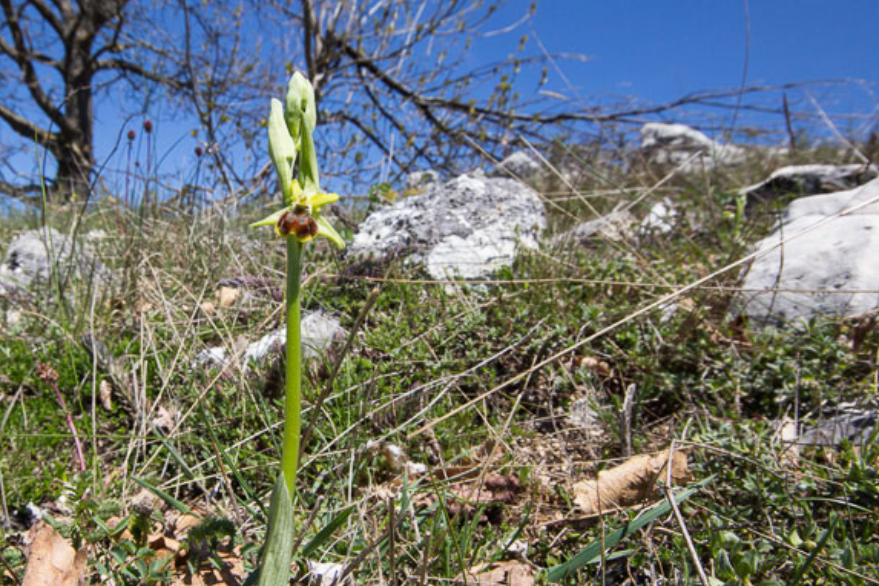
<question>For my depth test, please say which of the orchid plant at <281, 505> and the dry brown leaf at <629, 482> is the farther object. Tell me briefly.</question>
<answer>The dry brown leaf is deeper.</answer>
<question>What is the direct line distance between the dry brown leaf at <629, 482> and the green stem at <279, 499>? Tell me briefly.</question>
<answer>Looks like 18.5 centimetres.</answer>
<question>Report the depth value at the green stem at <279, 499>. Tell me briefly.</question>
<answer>21.2 centimetres or so.</answer>
